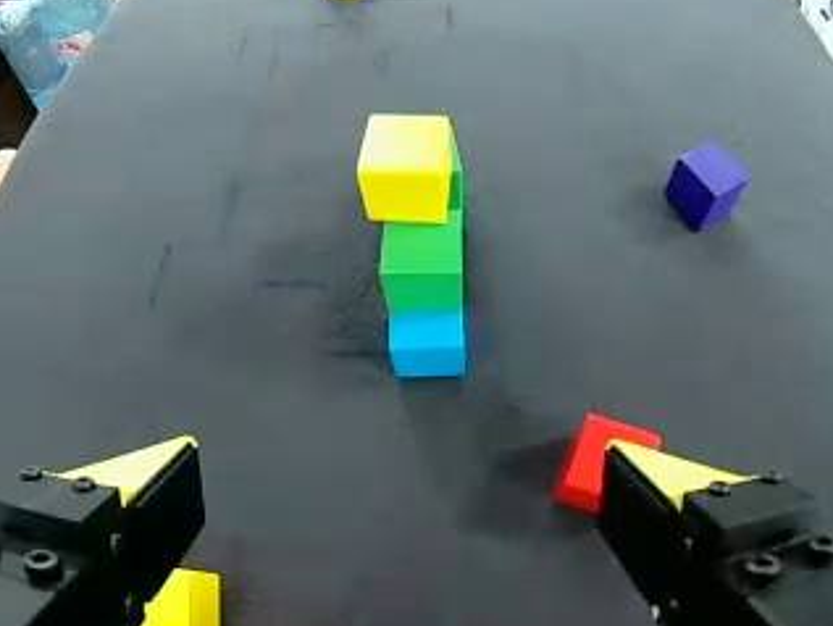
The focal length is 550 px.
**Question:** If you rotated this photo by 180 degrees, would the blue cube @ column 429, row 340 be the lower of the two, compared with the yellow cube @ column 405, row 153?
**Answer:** no

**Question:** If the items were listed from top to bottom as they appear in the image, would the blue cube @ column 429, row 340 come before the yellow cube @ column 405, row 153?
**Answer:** no

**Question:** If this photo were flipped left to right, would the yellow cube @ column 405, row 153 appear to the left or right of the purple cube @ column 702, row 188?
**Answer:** right

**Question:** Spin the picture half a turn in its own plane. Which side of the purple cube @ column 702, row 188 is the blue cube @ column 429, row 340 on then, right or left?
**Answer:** right

